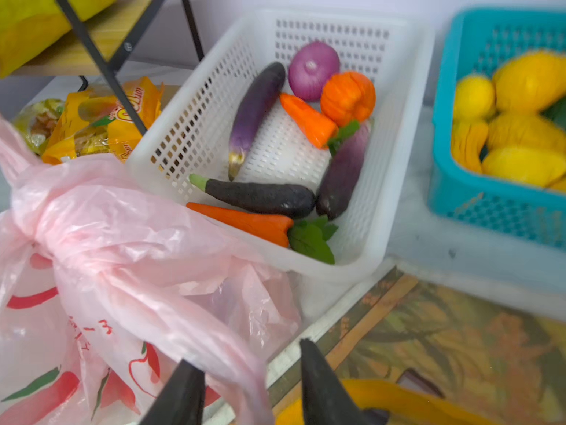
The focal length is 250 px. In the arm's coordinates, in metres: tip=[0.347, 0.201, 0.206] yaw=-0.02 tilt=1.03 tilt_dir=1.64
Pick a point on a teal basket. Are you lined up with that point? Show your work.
Teal basket: pixel (538, 214)
Going straight down, the gripper lands at: (247, 354)
Error right in the picture ≈ 0.244 m
Error up in the picture ≈ 0.105 m
Picture right, in the arm's axes = (cos(yaw), sin(yaw)) = (cos(-0.02), sin(-0.02)) = (1.000, -0.020)
Picture up, in the arm's axes = (-sin(yaw), cos(yaw)) = (0.020, 1.000)
Move = error right · picture right + error up · picture up = 0.244 · (1.000, -0.020) + 0.105 · (0.020, 1.000) = (0.246, 0.100) m
Target = tip + move = (0.347, 0.201) + (0.246, 0.100) = (0.593, 0.301) m
Distance to move = √(0.246² + 0.100²) = 0.266 m
Lined up (within 0.02 m)? 0.266 ≥ 0.02, so no
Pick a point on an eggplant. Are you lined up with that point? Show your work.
Eggplant: pixel (267, 84)
Going straight down, the gripper lands at: (247, 354)
Error right in the picture ≈ 0.014 m
Error up in the picture ≈ 0.349 m
Picture right, in the arm's axes = (cos(yaw), sin(yaw)) = (cos(-0.02), sin(-0.02)) = (1.000, -0.020)
Picture up, in the arm's axes = (-sin(yaw), cos(yaw)) = (0.020, 1.000)
Move = error right · picture right + error up · picture up = 0.014 · (1.000, -0.020) + 0.349 · (0.020, 1.000) = (0.021, 0.349) m
Target = tip + move = (0.347, 0.201) + (0.021, 0.349) = (0.368, 0.550) m
Distance to move = √(0.021² + 0.349²) = 0.350 m
Lined up (within 0.02 m)? 0.350 ≥ 0.02, so no
